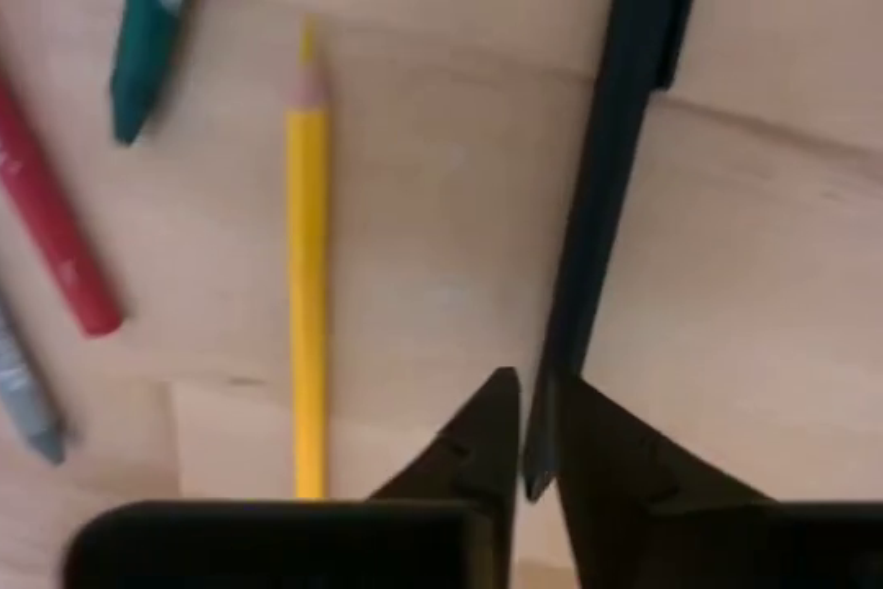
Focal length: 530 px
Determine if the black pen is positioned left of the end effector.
No.
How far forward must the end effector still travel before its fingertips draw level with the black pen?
0.3 in or so.
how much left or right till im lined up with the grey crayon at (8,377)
Around 5.2 in to the left.
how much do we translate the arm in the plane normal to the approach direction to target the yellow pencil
Adjust 1.9 in to the left and 0.8 in up.
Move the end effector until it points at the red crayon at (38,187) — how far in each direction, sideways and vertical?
Move 4.0 in to the left and 1.6 in up.
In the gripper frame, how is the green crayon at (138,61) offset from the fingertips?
In the end effector's own frame, reaching the green crayon at (138,61) takes a move of 2.9 in to the left, 2.5 in up and 0.2 in forward.
